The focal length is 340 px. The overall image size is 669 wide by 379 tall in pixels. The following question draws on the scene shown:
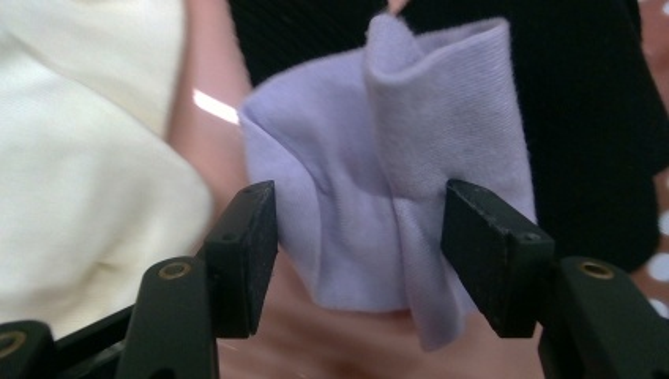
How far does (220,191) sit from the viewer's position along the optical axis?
0.406ft

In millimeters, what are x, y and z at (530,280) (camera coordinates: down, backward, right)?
(17, -64, 37)

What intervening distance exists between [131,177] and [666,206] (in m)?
0.167

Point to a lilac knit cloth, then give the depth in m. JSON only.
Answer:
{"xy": [395, 196], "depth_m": 0.104}

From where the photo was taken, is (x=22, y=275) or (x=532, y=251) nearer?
(x=532, y=251)

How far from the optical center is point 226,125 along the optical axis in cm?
12.7

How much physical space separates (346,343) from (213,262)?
0.246 feet

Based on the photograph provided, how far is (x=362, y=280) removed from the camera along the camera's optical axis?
0.099m

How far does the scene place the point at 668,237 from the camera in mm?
109

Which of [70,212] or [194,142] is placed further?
[194,142]

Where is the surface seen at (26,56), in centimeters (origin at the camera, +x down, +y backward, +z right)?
(-3.9, -10.1, -9.1)

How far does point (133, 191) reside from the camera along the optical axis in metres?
0.104

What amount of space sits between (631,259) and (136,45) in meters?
0.176

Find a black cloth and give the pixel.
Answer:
(586, 119)

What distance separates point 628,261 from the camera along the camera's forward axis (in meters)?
0.104

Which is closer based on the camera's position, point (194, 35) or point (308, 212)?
point (308, 212)

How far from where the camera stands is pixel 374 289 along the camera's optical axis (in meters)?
0.100

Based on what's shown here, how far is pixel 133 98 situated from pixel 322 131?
0.065 meters

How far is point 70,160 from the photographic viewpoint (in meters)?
0.096
